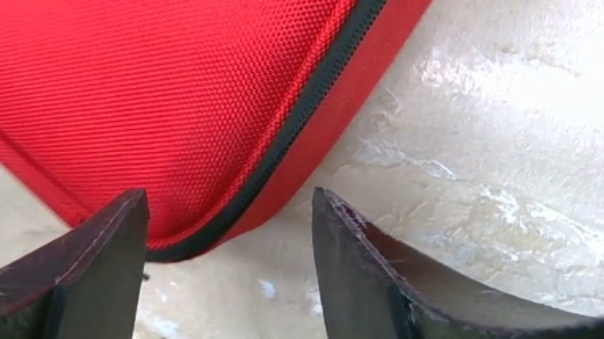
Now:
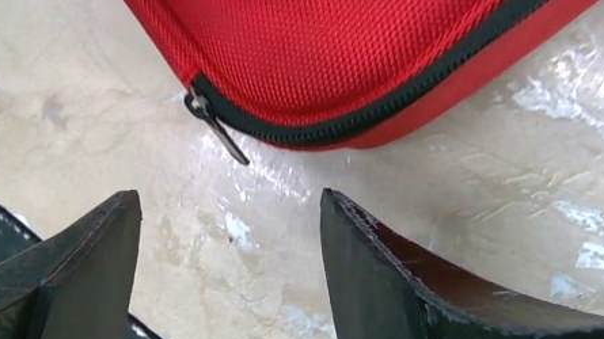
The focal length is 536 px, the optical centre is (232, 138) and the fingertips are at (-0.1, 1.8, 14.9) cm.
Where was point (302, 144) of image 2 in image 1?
[194, 251]
